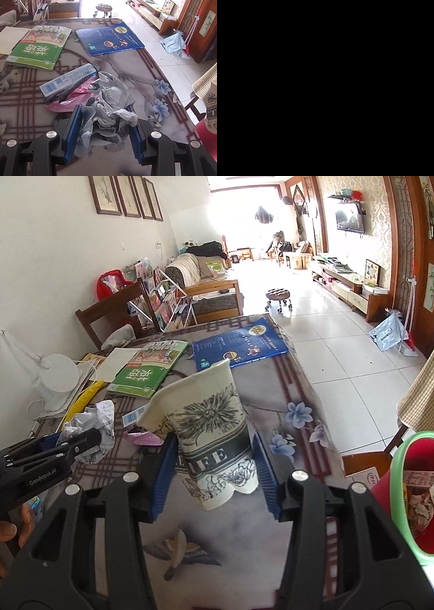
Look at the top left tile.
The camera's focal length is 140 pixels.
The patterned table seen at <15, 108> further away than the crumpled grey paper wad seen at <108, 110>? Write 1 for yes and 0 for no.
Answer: 1
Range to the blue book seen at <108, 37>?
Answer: In camera coordinates, the blue book seen at <108, 37> has a depth of 54.4 cm.
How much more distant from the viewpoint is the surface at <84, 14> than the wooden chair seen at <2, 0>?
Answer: The depth gap between the wooden chair seen at <2, 0> and the farther surface at <84, 14> is 185.8 cm.
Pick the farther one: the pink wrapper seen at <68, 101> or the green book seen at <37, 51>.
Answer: Between the green book seen at <37, 51> and the pink wrapper seen at <68, 101>, the one that lies farther from the camera is the green book.
